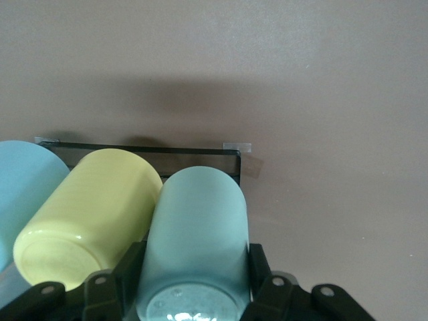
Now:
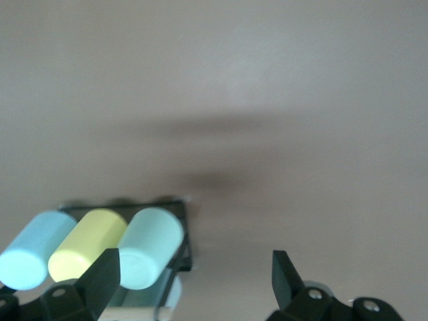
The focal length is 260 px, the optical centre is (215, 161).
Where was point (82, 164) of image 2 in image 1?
[79, 72]
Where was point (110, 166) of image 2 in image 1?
[127, 79]
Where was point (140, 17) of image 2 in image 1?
out of view
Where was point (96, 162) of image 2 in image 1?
[105, 70]
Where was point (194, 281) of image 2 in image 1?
hidden
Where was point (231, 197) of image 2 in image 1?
[316, 152]
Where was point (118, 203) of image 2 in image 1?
[135, 144]
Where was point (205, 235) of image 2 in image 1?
[263, 204]
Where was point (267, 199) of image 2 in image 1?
[368, 161]
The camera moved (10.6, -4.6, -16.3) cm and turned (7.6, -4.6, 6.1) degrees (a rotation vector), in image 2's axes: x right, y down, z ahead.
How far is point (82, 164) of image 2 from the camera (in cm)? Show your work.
Same point in image 1: (79, 72)
Lens distortion: small
With the camera's turn undone = (79, 72) rotated by (-7.6, 4.6, -6.1) degrees = (102, 124)
Disparity in y = 124 − 164 = -40 px
Pixels from centre = 124 − 161 = -37 px
Depth = (focal length × move down − pixels from centre × move ahead) / disparity = (260 × (-4.6) − (-37) × (-16.3)) / (-40) = (-1196 − 603.1) / (-40) = -1799.1 / (-40) = 45.0 cm
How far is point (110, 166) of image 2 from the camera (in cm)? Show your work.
Same point in image 1: (127, 79)
Lens distortion: small
With the camera's turn undone = (127, 79) rotated by (-7.6, 4.6, -6.1) degrees = (146, 125)
Disparity in y = 125 − 166 = -41 px
Pixels from centre = 125 − 161 = -36 px
Depth = (focal length × move down − pixels from centre × move ahead) / disparity = (260 × (-4.6) − (-36) × (-16.3)) / (-41) = (-1196 − 586.8) / (-41) = -1782.8 / (-41) = 43.5 cm
